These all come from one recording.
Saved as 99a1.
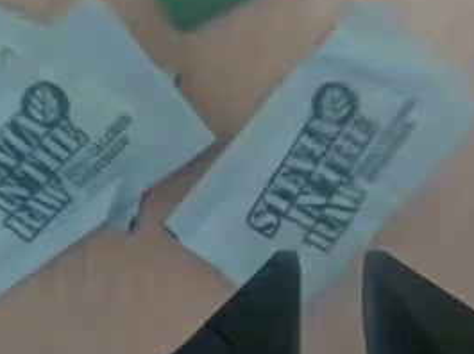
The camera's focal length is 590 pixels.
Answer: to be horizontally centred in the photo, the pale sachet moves left.
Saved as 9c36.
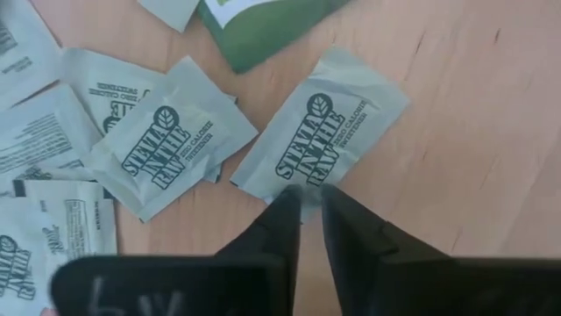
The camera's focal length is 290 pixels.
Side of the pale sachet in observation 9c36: left.
